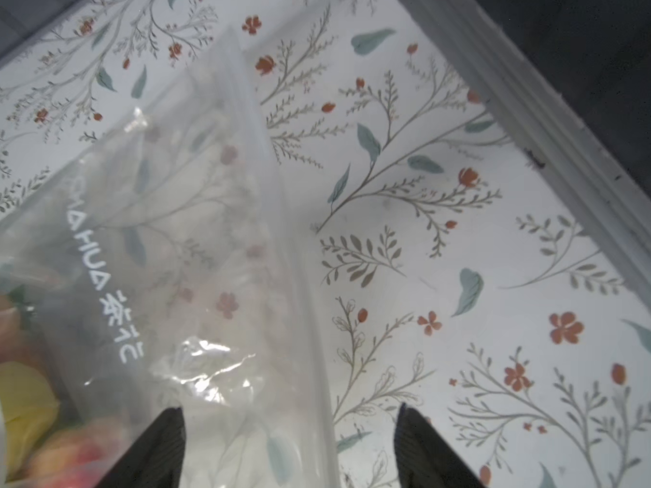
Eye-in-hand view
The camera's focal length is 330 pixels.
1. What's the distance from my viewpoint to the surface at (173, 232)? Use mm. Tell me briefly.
The depth of the surface at (173, 232) is 233 mm.
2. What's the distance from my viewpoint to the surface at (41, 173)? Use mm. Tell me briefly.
The depth of the surface at (41, 173) is 263 mm.
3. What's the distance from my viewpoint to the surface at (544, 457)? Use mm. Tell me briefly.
The depth of the surface at (544, 457) is 181 mm.
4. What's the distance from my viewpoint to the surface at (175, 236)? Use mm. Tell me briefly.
The depth of the surface at (175, 236) is 232 mm.
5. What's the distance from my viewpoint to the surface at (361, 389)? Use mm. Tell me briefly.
The depth of the surface at (361, 389) is 198 mm.
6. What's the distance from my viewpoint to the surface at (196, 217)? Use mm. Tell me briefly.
The depth of the surface at (196, 217) is 234 mm.
